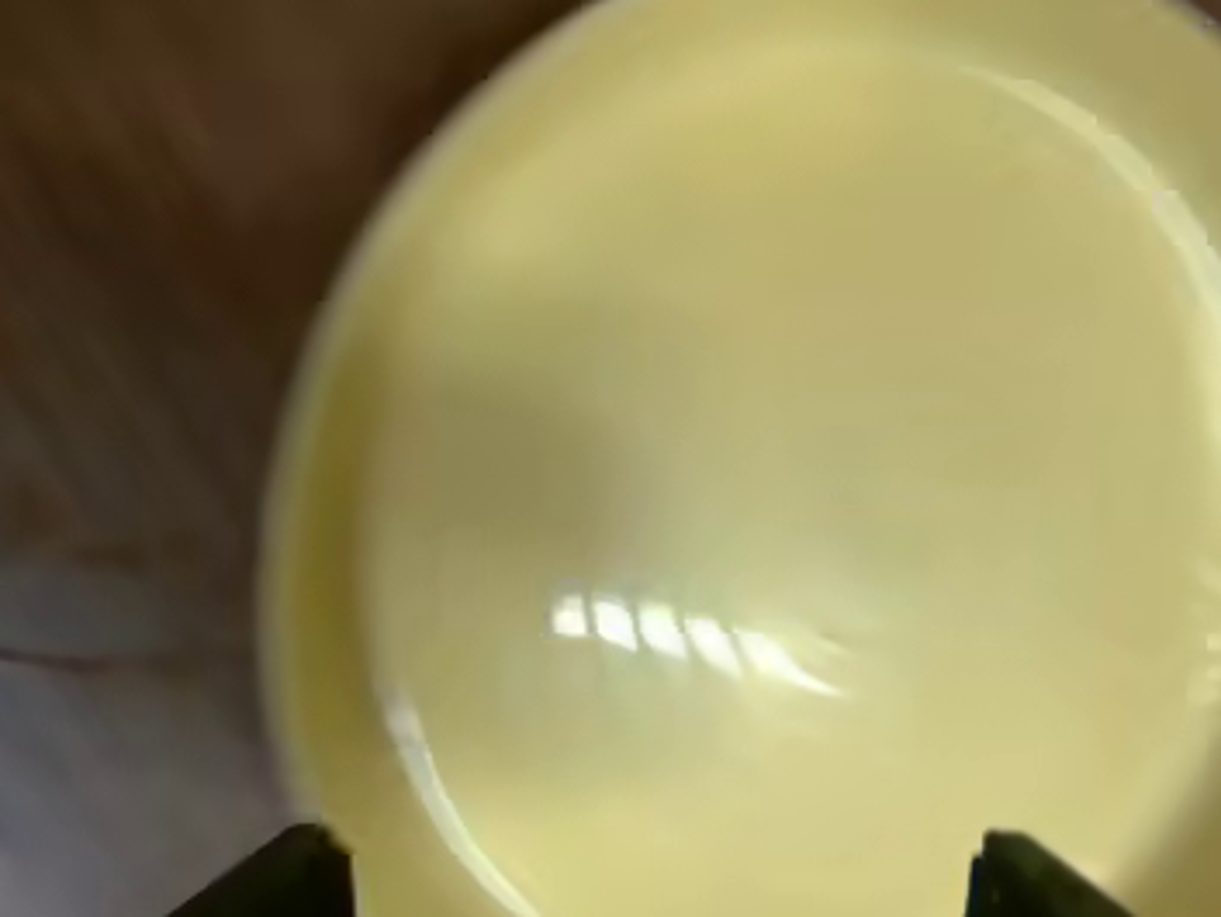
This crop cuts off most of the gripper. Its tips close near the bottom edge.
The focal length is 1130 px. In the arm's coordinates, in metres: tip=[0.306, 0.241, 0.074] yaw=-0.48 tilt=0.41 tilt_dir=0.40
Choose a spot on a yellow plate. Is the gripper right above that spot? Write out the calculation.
Yellow plate: pixel (842, 534)
Going straight down, the gripper lands at: (512, 625)
Offset right in the picture: about 0.055 m
Offset up in the picture: about 0.012 m
Picture right, in the arm's axes = (cos(yaw), sin(yaw)) = (cos(-0.48), sin(-0.48)) = (0.887, -0.462)
Picture up, in the arm's axes = (-sin(yaw), cos(yaw)) = (0.462, 0.887)
Move = offset right * picture right + offset up * picture up = 0.055 * (0.887, -0.462) + 0.012 * (0.462, 0.887) = (0.054, -0.015) m
Target = tip + move = (0.306, 0.241) + (0.054, -0.015) = (0.360, 0.226) m
Distance to move = sqrt(0.054^2 + (-0.015)^2) = 0.056 m
Lined up (within 0.02 m)? 0.056 >= 0.02, so no
